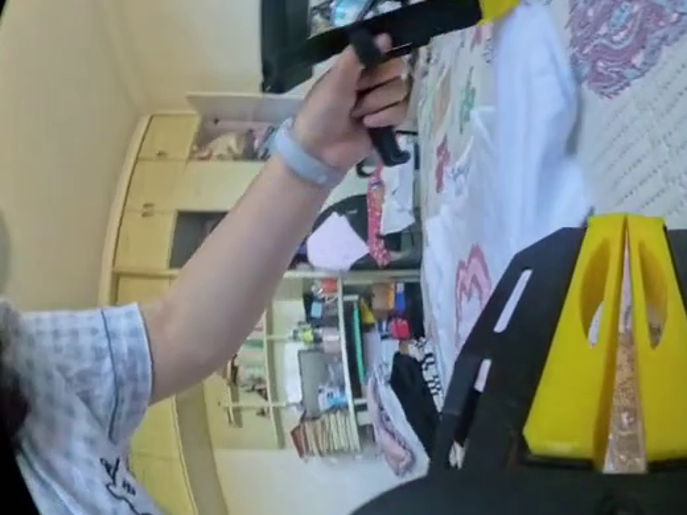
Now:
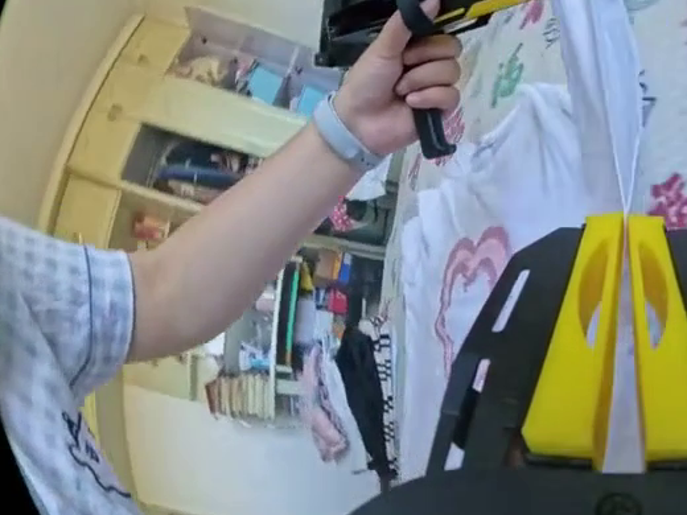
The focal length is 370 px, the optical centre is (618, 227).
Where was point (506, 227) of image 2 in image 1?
[481, 247]
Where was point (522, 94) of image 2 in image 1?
[474, 118]
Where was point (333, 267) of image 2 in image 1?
[388, 298]
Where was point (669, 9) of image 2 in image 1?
[557, 13]
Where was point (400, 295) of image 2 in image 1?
[433, 315]
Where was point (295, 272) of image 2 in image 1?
[354, 309]
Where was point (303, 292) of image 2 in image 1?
[366, 326]
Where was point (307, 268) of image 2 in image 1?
[364, 304]
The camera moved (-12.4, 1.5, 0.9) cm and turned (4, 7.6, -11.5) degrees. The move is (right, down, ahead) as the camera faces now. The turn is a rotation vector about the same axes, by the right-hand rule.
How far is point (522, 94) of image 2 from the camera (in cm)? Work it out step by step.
Match in image 1: (474, 118)
Lens distortion: too large to triangulate
Estimated depth ≈ 53.8 cm
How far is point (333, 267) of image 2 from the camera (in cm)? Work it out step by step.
Match in image 1: (388, 298)
Lens distortion: too large to triangulate
Estimated depth ≈ 226.7 cm
